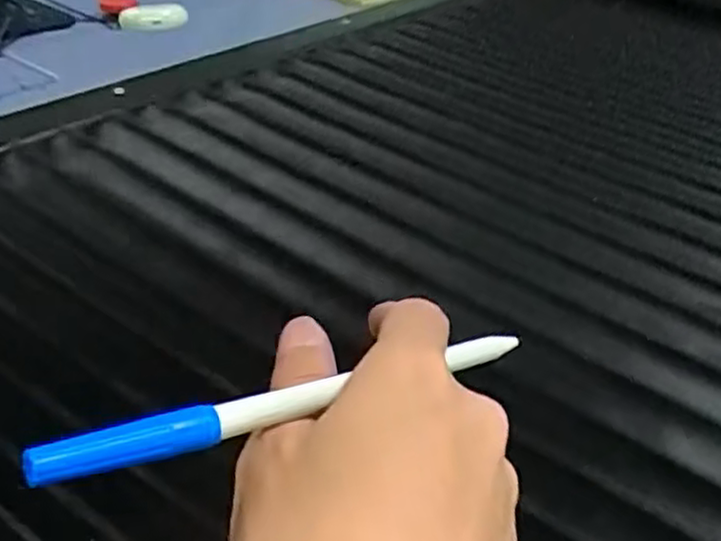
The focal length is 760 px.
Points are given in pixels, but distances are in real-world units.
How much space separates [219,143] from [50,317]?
186mm

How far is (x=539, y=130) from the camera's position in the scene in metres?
0.550

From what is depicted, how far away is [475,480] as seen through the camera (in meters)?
0.199

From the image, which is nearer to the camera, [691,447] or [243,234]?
[691,447]

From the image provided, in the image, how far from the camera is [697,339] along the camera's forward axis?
1.291 feet

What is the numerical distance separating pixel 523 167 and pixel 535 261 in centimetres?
11.7

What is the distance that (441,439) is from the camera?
0.198 m

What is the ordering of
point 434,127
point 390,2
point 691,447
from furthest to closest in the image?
point 390,2 → point 434,127 → point 691,447

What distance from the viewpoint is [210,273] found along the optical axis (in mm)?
398

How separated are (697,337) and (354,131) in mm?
261

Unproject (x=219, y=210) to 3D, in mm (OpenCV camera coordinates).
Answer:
(-84, -35, 451)

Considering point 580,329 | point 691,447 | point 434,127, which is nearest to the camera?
point 691,447

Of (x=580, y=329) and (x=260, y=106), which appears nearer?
(x=580, y=329)

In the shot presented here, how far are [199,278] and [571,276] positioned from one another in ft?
0.659

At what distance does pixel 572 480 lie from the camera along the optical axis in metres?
0.286

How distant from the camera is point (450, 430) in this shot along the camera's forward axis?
0.658ft

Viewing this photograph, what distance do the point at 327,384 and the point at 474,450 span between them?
0.155ft

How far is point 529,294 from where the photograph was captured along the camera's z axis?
15.30 inches

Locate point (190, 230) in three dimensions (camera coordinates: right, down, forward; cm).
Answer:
(-9.7, -2.2, 42.8)

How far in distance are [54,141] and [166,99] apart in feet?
0.310

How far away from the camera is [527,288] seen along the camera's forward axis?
0.392m

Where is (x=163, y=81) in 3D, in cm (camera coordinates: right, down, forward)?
(-15.0, -14.4, 57.7)

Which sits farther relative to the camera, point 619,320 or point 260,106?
point 260,106
